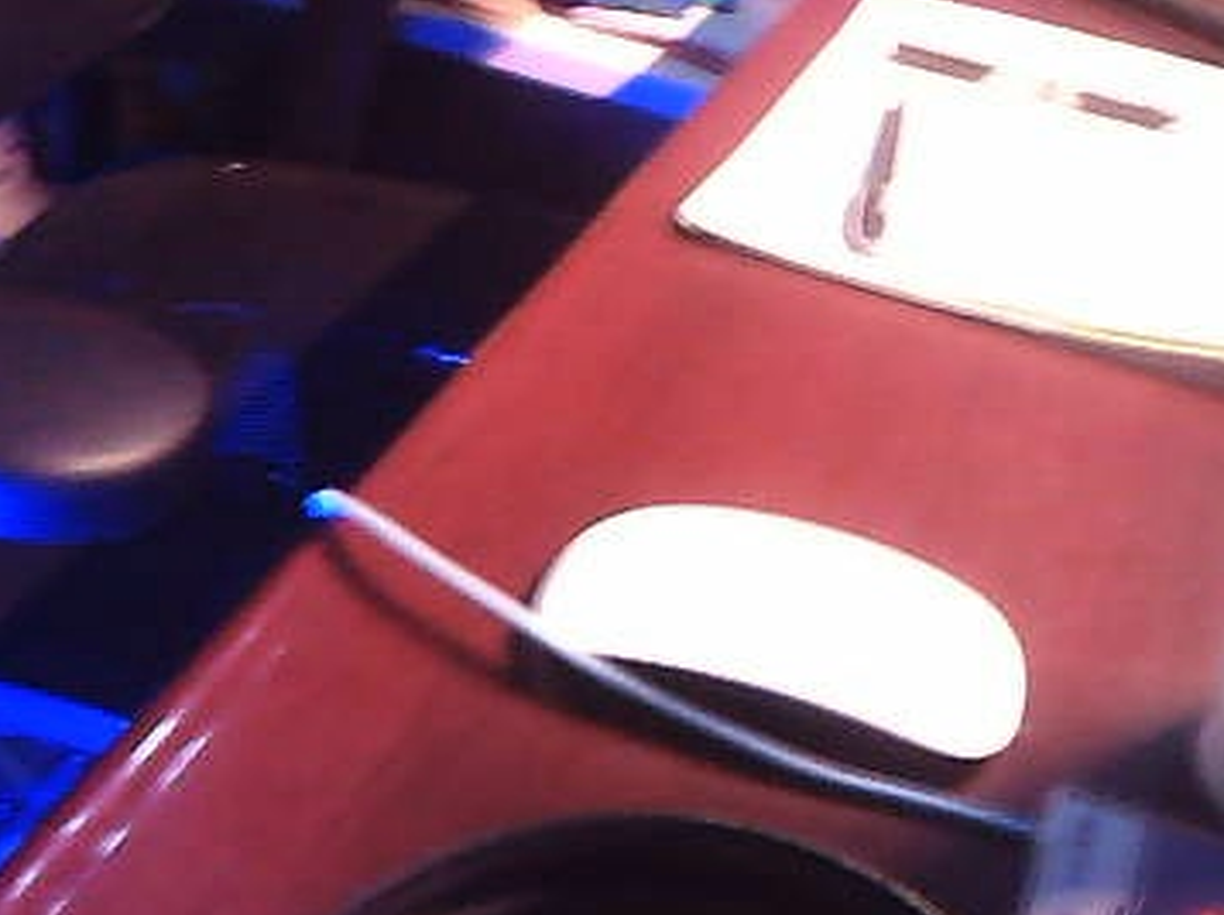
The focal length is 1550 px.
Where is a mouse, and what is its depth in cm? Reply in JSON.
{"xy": [804, 611], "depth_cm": 36.9}
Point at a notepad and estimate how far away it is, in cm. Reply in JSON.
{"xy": [978, 162], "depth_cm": 62.1}
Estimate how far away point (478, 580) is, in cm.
35.7
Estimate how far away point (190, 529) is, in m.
0.756
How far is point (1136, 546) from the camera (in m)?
0.438
